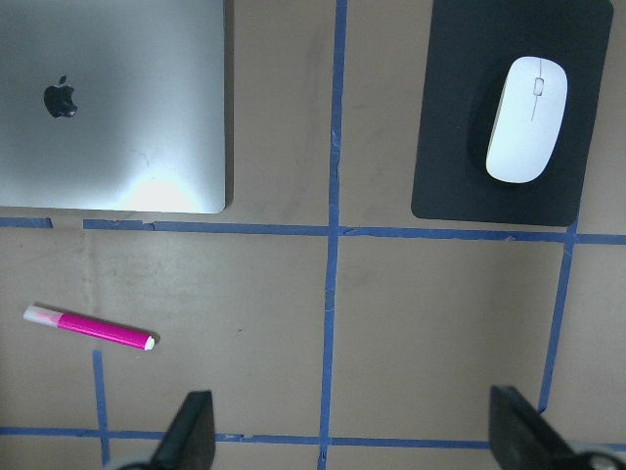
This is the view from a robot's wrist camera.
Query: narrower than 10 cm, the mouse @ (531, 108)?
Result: yes
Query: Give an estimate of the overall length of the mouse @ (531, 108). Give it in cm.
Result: 11.2 cm
